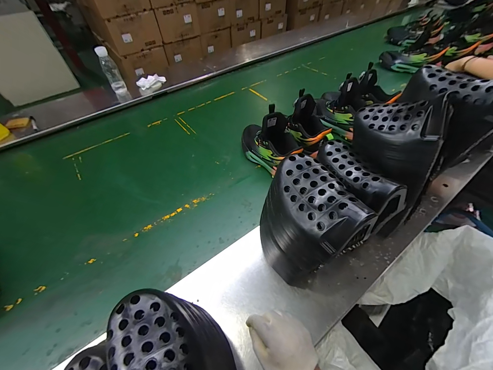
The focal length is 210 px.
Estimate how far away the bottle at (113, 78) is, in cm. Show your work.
Opposite edges: (98, 45), (127, 101)
True size ≈ 27.1 cm
Size in the image = √((127 - 98)² + (101 - 45)²) = 63 px
Distance from the camera = focal length · true size / size in the image = 210 · 27.1 / 63 = 90.3 cm
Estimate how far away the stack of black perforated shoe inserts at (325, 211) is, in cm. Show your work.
Opposite edges: (278, 165), (363, 241)
True size ≈ 19.2 cm
Size in the image = √((363 - 278)² + (241 - 165)²) = 114 px
Distance from the camera = focal length · true size / size in the image = 210 · 19.2 / 114 = 35.4 cm
